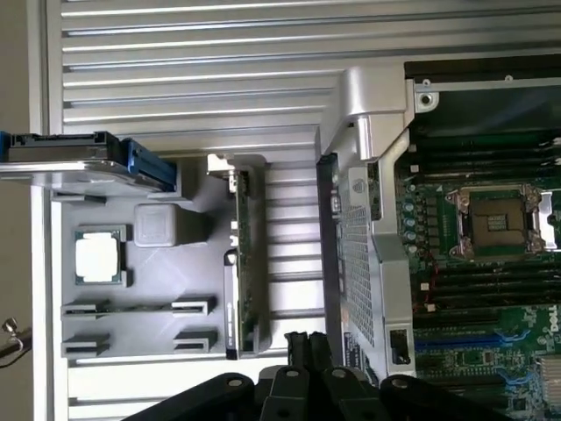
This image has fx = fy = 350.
### Determine whether the gpu @ (240, 263) is positioned at a distance of less than 0.59 meters from the camera.
yep

### Quick check: how far is point (421, 365) from the gpu @ (240, 263)? Measure in metres.
0.214 meters

### distance from camera to point (252, 205)? Measure in metres.
0.368 meters

### Can you tell how far point (421, 365) is from the camera? Measure in metres.
0.344 meters

### Which sits in front relative to the camera, point (349, 17) or point (474, 91)?
point (474, 91)

### Given point (487, 97) and point (88, 30), return the one closer to the camera.
point (487, 97)

### camera to point (226, 52) distance pls
Measure in metres.
0.382 meters

